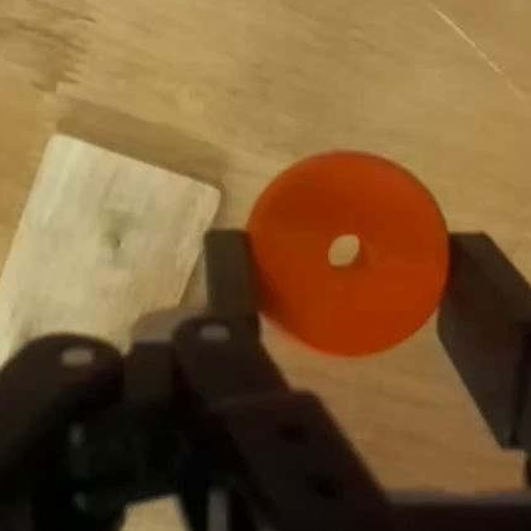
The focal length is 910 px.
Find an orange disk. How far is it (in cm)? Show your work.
Pixel: (350, 294)
Edge pixels: (333, 152), (369, 353)
Size in pixels = sqrt((369 - 333)^2 + (353 - 152)^2) = 204 px
True size: about 3.7 cm
Distance = focal length * true size / size in pixels = 910 * 3.7 / 204 = 16.5 cm
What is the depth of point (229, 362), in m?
0.119
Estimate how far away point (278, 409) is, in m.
0.100
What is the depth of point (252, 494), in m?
0.088
